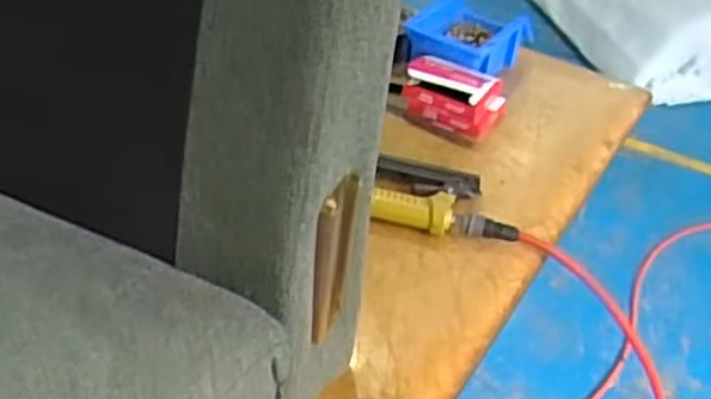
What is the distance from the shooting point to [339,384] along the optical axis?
806 mm

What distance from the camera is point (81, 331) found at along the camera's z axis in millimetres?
530

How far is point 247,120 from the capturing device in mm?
586

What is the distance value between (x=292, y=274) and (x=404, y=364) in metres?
0.251

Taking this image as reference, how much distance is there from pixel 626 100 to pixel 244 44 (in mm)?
816

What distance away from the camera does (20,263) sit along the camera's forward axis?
562 mm

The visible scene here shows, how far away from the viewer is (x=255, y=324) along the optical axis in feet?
1.990

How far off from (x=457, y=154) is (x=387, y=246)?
0.735 ft

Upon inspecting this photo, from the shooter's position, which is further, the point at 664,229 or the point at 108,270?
the point at 664,229

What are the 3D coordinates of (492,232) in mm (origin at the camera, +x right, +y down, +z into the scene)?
(151, 36, 970)

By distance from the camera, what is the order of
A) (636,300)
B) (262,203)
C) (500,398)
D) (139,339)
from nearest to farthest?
(139,339)
(262,203)
(500,398)
(636,300)

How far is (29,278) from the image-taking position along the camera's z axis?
548 mm

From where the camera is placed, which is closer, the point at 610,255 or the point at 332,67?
the point at 332,67

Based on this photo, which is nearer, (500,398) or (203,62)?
(203,62)

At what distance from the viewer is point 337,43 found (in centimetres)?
55.1

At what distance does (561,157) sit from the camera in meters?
1.126

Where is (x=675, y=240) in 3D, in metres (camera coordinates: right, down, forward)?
(0.845, 0.109, 2.318)

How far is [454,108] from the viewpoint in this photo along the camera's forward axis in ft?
3.733

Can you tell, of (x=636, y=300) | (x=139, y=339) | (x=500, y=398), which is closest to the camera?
(x=139, y=339)

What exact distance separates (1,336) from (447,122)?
0.736 meters

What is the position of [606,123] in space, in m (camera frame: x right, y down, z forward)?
(0.341, -0.103, 1.196)

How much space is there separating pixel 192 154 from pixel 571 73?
2.604ft

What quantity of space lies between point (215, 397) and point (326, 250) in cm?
15.2
